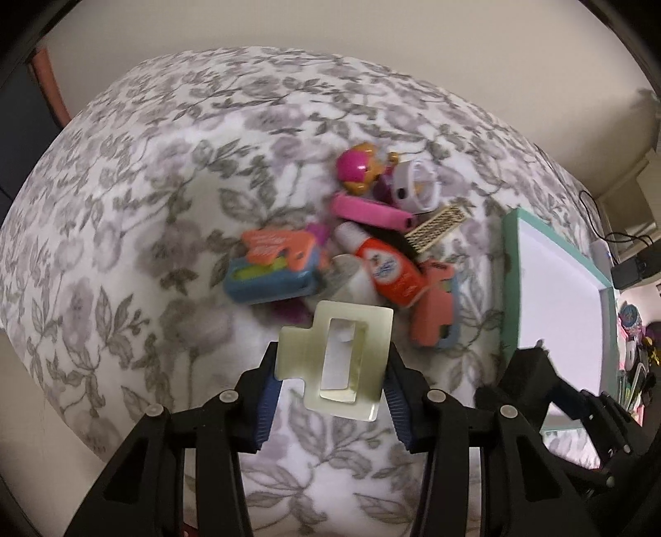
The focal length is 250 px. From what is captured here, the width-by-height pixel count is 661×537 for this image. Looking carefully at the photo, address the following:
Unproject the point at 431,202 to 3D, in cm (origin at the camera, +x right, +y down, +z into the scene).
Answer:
(9.0, -7.3, 20.5)

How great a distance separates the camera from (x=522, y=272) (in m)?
0.22

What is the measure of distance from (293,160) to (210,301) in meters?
0.16

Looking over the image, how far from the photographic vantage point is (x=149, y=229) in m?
0.19

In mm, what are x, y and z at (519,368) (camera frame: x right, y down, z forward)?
(117, 52, 118)

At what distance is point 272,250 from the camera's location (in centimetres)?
16.1

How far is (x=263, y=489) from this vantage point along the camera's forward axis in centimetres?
13.8

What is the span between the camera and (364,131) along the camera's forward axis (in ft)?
0.85

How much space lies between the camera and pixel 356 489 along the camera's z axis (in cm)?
14.5

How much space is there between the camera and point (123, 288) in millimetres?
171

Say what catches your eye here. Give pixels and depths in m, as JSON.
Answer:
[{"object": "floral cloth", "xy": [145, 207], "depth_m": 0.198}, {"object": "wooden comb", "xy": [436, 225], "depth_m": 0.211}, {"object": "tray", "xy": [510, 256], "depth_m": 0.212}, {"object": "pink-helmet toy", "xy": [355, 167], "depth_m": 0.201}, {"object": "pink case", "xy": [372, 211], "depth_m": 0.174}]

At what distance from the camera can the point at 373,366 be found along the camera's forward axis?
0.10m

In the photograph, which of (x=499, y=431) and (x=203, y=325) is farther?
(x=203, y=325)

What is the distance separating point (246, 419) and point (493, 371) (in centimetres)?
21.7

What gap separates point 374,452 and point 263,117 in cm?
35.0

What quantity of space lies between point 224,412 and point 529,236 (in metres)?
0.35

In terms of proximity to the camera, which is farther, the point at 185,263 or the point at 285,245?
the point at 185,263

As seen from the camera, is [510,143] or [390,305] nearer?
[390,305]
